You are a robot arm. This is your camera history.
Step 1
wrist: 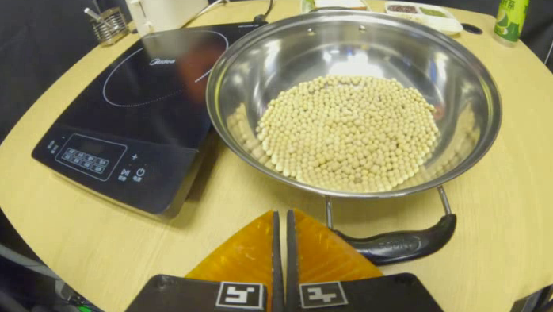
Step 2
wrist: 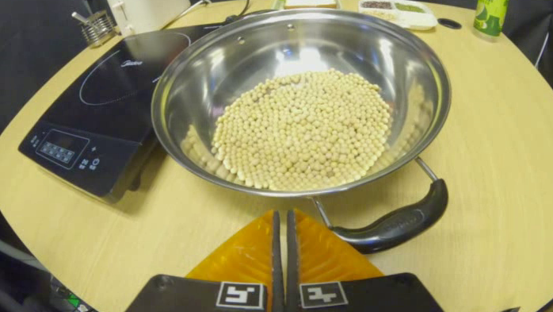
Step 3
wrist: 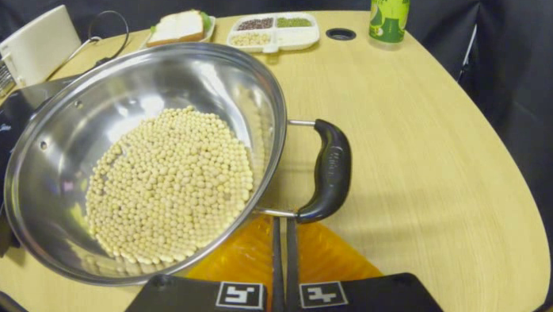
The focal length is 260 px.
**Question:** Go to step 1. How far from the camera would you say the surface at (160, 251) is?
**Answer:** It's roughly 19.8 cm from the lens.

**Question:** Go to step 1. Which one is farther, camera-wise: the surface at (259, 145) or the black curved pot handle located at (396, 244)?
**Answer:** The surface at (259, 145) is further.

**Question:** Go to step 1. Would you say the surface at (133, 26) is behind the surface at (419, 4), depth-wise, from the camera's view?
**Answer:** Yes.

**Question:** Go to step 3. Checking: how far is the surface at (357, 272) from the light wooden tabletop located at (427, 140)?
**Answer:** approx 19.4 cm

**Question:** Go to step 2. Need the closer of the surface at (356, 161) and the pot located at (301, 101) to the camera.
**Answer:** The surface at (356, 161), by the look of it.

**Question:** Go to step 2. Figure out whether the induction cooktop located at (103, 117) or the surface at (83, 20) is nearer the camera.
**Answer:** I'd say the induction cooktop located at (103, 117).

